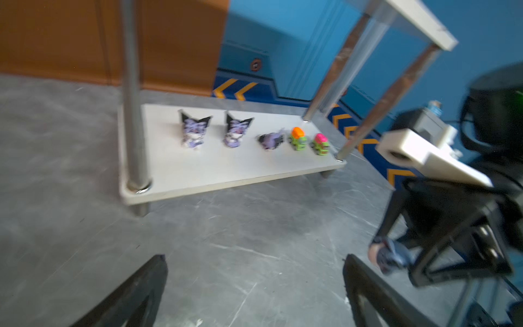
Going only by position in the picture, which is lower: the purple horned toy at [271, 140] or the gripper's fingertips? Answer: the gripper's fingertips
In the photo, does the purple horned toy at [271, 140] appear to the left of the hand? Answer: no
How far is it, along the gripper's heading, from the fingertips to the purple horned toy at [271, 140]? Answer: 0.292m
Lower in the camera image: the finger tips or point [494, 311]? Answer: point [494, 311]
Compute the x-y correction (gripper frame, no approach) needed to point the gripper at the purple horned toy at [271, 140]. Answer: 0.032m to the right; 0.047m down
